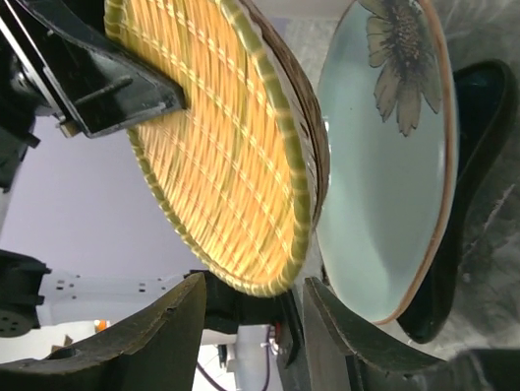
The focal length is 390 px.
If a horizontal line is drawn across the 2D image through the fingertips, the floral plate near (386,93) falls above it.
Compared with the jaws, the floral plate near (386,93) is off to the right.
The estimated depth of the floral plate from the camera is 23.0cm.
